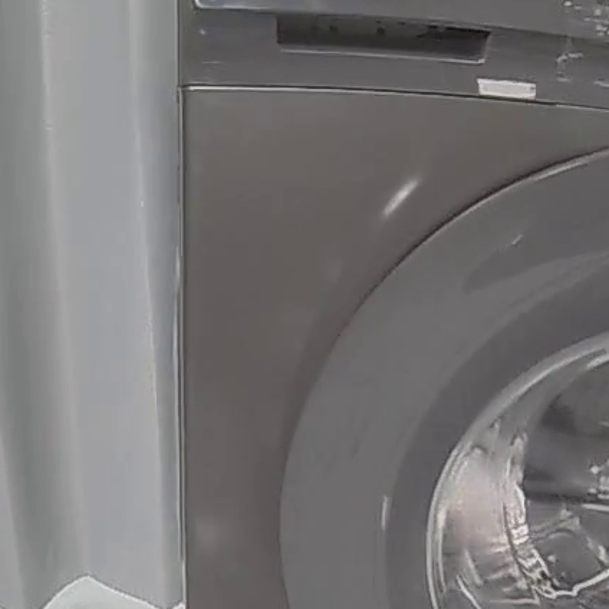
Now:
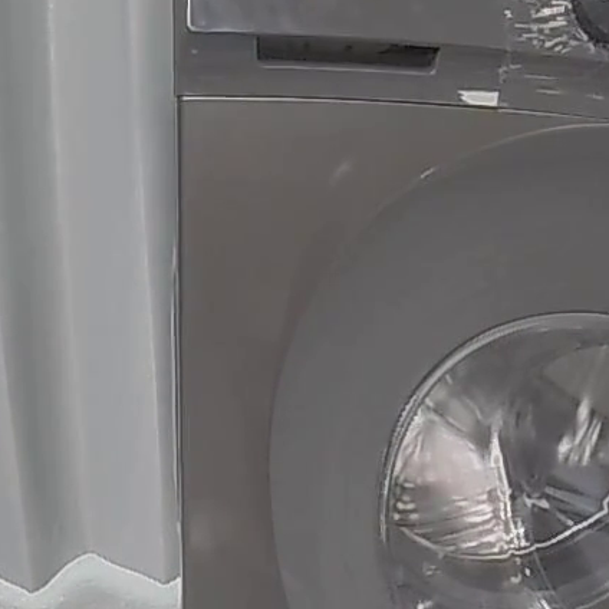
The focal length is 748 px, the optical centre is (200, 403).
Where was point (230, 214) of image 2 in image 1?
[244, 225]
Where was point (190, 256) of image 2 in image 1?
[197, 274]
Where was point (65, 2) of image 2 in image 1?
out of view
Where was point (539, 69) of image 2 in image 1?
[602, 59]
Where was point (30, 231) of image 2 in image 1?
[22, 235]
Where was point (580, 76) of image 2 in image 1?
out of view
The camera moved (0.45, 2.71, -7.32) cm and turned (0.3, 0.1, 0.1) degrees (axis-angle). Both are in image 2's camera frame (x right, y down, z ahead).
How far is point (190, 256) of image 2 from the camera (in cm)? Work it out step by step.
Match in image 1: (197, 274)
Lens distortion: small
Without the rotation = (197, 274) rotated by (-0.3, -0.1, -0.1) degrees = (195, 278)
Disparity in y = 278 - 256 = 22 px
Pixels from centre = 278 - 403 = -125 px
Depth = (focal length × move down - pixels from centre × move ahead) / disparity = (748 × 2.71 - (-125) × (-7.32)) / 22 = (2027.08 - 915) / 22 = 1112.08 / 22 = 50.5 cm
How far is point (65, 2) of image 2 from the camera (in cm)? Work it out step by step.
Match in image 1: out of view, so can't triangulate
Estimated depth ≈ 92.5 cm
